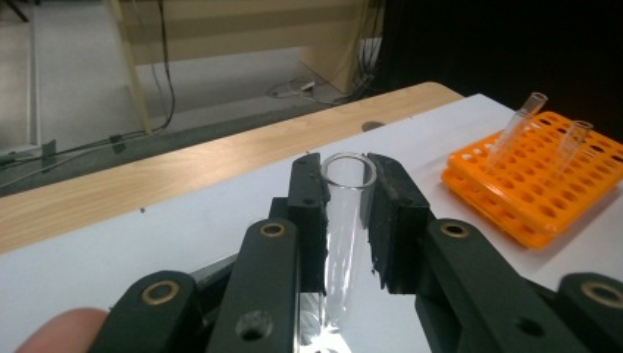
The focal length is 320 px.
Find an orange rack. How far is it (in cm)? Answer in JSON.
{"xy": [532, 203], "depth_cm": 30.7}
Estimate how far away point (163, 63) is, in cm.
133.6
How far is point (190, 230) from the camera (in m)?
0.30
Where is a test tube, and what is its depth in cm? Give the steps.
Pixel: (537, 99)
Edges: (488, 166), (540, 93)
Size in pixels = √((540 − 488)² + (166 − 93)²) = 90 px
Actual size ≈ 9.5 cm
Depth = focal length × actual size ÷ size in pixels = 320 × 9.5 ÷ 90 = 33.8 cm
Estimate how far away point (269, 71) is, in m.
2.08
